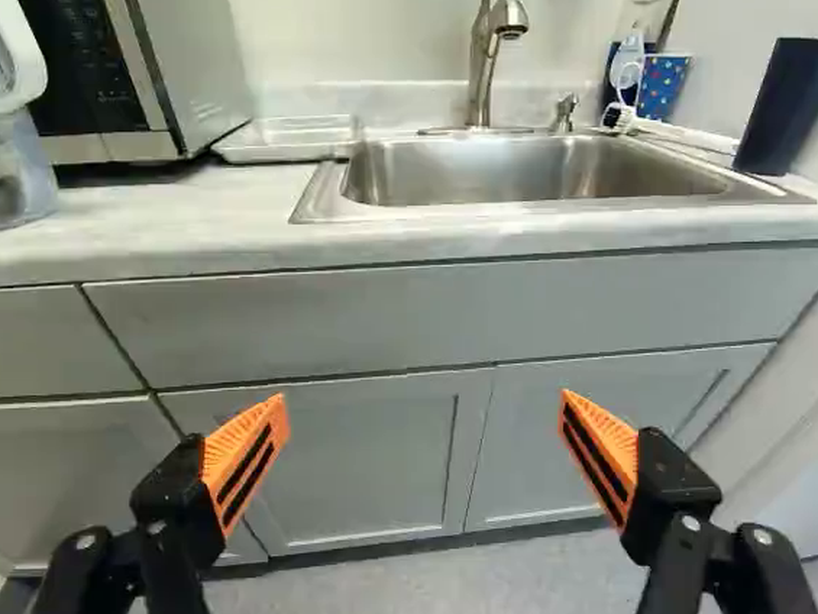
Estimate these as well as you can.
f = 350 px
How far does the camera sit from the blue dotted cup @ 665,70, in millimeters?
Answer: 665 millimeters
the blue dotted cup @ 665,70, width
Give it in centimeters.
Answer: 7.6 centimeters
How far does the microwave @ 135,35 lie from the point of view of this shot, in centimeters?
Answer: 37.3 centimeters
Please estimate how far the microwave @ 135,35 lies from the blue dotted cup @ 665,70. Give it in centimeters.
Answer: 86.9 centimeters
